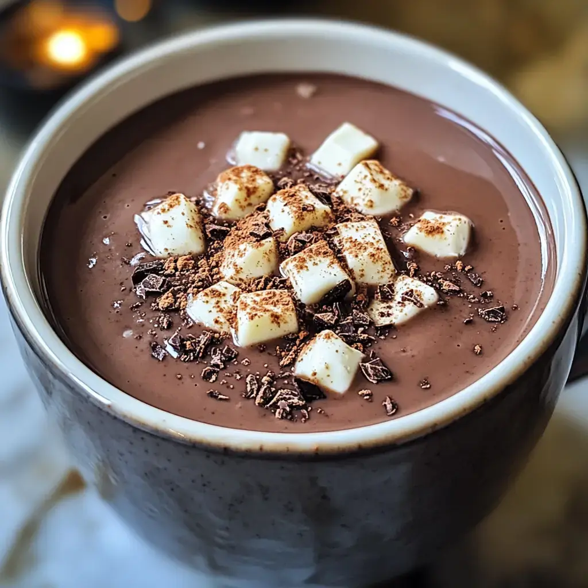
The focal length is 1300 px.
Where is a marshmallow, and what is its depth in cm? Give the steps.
Position in the image: (373, 189)
Edges: (340, 182), (411, 197)
Apparent size = sqrt((411 - 340)^2 + (197 - 182)^2) = 73 px
Physical size: about 1.3 cm
Distance from the camera = focal length * physical size / apparent size = 1300 * 1.3 / 73 = 23.2 cm
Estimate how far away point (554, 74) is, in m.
0.342
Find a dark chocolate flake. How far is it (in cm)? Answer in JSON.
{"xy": [375, 371], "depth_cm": 20.7}
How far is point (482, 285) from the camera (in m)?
0.222
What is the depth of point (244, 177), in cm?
23.8
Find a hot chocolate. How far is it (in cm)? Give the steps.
Position in the image: (294, 254)
Edges: (44, 258), (548, 251)
Apparent size = sqrt((548 - 44)^2 + (258 - 251)^2) = 504 px
Physical size: about 8.8 cm
Distance from the camera = focal length * physical size / apparent size = 1300 * 8.8 / 504 = 22.7 cm
